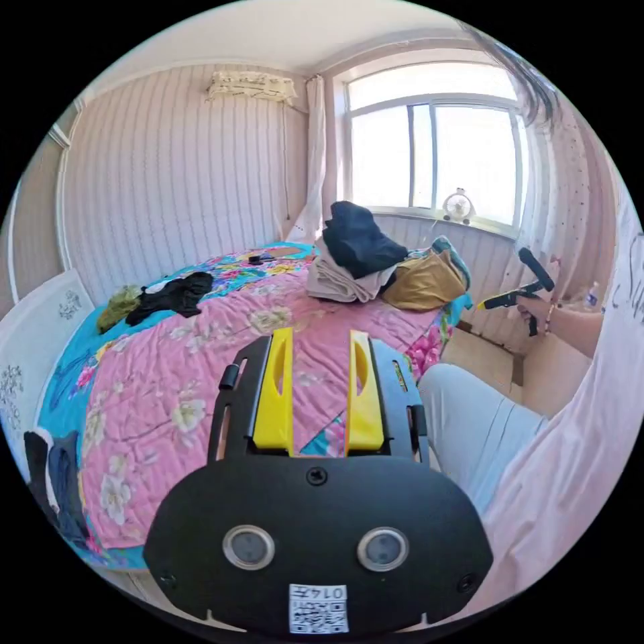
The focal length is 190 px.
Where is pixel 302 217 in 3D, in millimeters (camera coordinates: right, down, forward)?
(-289, -1424, 2196)

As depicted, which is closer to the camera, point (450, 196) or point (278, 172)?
point (450, 196)

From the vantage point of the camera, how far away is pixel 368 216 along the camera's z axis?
2.326 feet

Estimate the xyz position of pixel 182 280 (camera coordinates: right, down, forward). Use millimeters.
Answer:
(-990, -328, 1076)

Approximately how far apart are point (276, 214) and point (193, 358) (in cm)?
223.8

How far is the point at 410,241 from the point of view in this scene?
1.677 meters

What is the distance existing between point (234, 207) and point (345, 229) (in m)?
1.881

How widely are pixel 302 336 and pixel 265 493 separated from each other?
0.578 meters

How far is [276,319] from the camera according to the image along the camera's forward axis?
72.5 cm

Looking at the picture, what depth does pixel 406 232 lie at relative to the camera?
65.76 inches

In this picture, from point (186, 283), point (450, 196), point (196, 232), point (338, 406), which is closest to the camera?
point (338, 406)

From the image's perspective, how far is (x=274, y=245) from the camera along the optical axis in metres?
2.062

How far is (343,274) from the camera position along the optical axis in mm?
698

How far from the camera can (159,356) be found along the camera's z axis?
0.532m

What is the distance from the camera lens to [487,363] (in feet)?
4.092

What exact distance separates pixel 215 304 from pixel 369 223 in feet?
2.636

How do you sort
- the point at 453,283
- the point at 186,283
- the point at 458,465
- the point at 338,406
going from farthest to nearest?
the point at 186,283
the point at 453,283
the point at 338,406
the point at 458,465

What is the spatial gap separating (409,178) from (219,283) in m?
2.098

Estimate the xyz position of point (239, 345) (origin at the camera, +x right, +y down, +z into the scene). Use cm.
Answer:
(-28.8, 5.8, 59.9)

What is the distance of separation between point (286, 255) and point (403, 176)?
1.556m

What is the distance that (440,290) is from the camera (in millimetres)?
731

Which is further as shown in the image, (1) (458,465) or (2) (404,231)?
(2) (404,231)

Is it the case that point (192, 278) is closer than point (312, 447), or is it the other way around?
point (312, 447)
